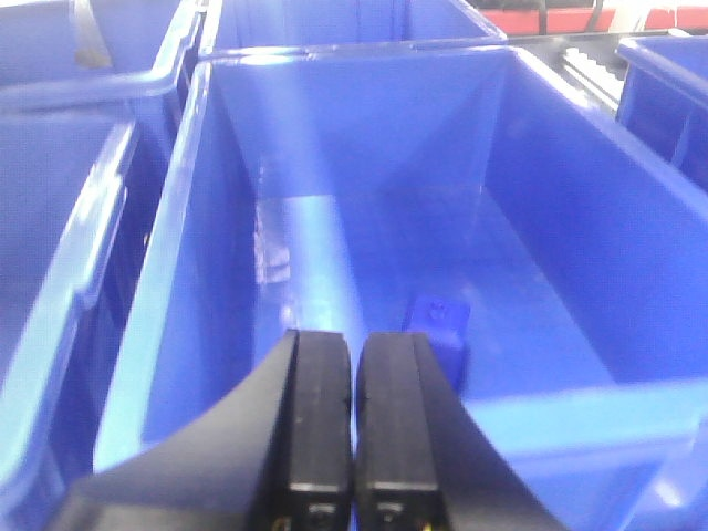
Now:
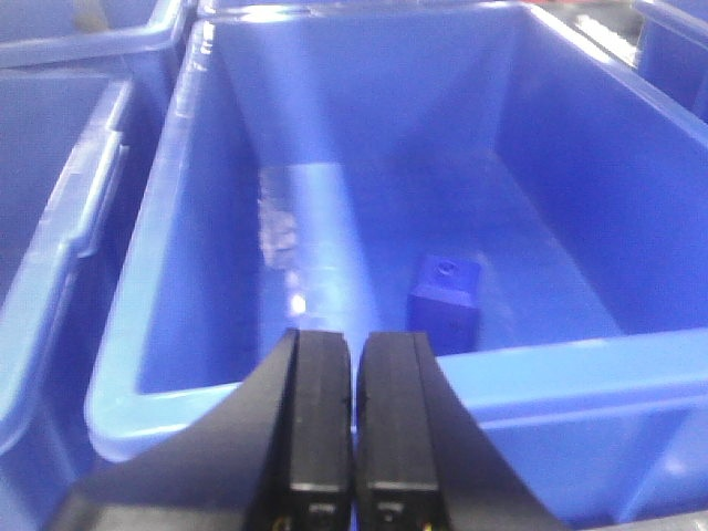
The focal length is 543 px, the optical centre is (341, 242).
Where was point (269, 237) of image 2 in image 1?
[264, 271]
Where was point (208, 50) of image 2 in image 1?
[209, 91]
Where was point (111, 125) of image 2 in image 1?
[116, 169]
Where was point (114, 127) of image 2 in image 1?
[119, 171]
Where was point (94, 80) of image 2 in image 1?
[99, 124]
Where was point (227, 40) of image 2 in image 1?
[227, 81]
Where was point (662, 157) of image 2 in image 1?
[640, 205]
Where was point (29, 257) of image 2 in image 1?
[37, 307]
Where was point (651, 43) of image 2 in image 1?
[635, 86]
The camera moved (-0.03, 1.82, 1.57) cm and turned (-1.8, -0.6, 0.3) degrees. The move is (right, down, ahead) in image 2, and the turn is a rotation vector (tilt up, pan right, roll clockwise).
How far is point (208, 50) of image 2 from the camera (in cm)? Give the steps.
In image 1: (209, 91)
Lens distortion: small
With the camera's turn undone = (209, 91) rotated by (1.8, 0.6, -0.3) degrees = (213, 74)
Disparity in y = 74 - 50 = 24 px
Pixels from centre = 74 - 242 = -168 px
Depth = (focal length · move down - pixels from centre · move ahead) / disparity = (543 · 1.82 - (-168) · 1.57) / 24 = (988.26 - (-263.76)) / 24 = 1252.02 / 24 = 52.2 cm
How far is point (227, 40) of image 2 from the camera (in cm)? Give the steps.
In image 1: (227, 81)
Lens distortion: small
With the camera's turn undone = (227, 81) rotated by (1.8, 0.6, -0.3) degrees = (231, 63)
Disparity in y = 63 - 40 = 23 px
Pixels from centre = 63 - 242 = -179 px
Depth = (focal length · move down - pixels from centre · move ahead) / disparity = (543 · 1.82 - (-179) · 1.57) / 23 = (988.26 - (-281.03)) / 23 = 1269.29 / 23 = 55.2 cm
